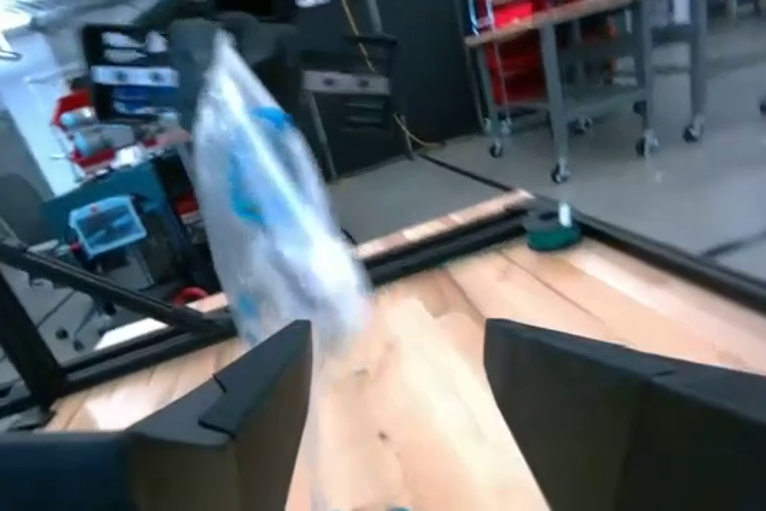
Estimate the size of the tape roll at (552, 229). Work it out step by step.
Actual size ≈ 5.5 cm
Opposite edges: (527, 235), (573, 223)
Apparent size = √((573 - 527)² + (235 - 223)²) = 48 px
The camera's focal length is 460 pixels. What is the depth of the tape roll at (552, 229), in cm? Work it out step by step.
Distance = focal length · actual size / apparent size = 460 · 5.5 / 48 = 52.7 cm
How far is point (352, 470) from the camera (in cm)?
34.6
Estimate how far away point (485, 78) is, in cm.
387.4
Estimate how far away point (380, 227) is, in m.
3.06
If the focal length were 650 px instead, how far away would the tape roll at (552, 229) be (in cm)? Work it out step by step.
Distance = focal length · actual size / apparent size = 650 · 5.5 / 48 = 74.5 cm
